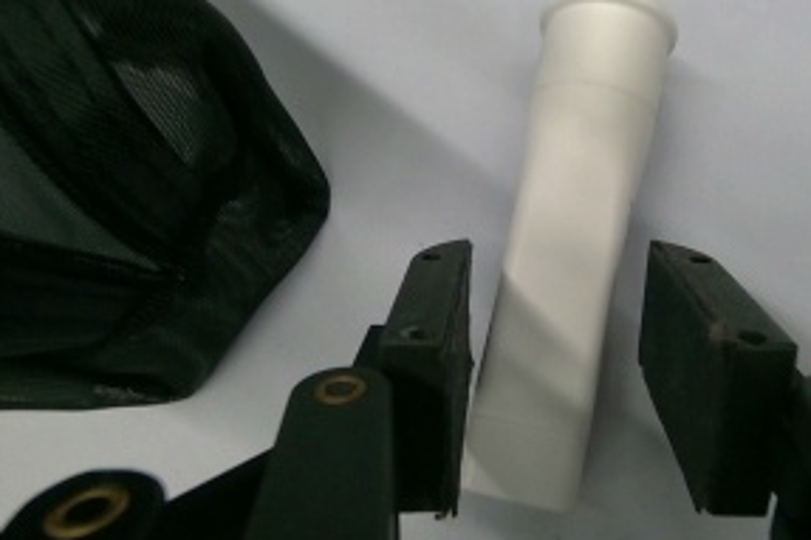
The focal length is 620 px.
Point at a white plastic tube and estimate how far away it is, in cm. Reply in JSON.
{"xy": [608, 29], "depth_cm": 10.8}
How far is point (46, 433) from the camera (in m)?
0.127
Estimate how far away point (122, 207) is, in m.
0.081
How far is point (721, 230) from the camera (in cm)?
12.4
